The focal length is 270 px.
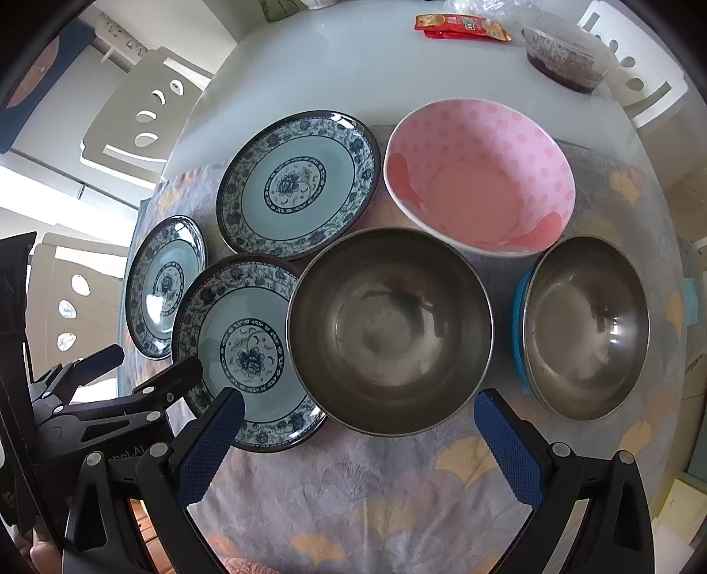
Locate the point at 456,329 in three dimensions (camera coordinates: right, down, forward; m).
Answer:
(0.069, 0.013, 0.178)

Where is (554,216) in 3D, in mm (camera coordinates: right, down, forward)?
(140, -66, 147)

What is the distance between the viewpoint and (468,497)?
176mm

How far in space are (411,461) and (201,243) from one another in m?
0.303

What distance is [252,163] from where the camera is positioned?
268mm

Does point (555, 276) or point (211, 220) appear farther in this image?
point (211, 220)

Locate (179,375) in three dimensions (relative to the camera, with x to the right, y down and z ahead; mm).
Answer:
(-94, 35, 123)

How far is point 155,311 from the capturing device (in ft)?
0.943

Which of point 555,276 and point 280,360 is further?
point 280,360

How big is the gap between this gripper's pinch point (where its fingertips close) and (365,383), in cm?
6.1

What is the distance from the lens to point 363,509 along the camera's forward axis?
0.649ft

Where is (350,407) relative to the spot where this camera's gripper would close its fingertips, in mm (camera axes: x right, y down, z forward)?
(-4, 26, 40)

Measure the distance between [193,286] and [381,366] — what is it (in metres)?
0.193

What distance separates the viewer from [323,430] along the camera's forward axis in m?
0.216

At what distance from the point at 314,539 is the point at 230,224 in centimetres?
33.8

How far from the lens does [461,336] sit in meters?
0.175

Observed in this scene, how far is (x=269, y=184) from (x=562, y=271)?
28.8cm

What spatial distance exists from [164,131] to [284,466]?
661mm

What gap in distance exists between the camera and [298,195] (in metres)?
0.250

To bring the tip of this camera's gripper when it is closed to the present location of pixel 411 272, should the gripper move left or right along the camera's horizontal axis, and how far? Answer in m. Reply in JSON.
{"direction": "right", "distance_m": 0.038}

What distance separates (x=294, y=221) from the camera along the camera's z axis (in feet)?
0.811

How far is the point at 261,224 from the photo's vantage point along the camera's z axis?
0.841ft

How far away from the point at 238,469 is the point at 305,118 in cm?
38.6

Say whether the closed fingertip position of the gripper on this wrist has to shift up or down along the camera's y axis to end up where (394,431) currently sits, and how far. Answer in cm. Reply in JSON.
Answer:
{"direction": "down", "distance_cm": 3.5}
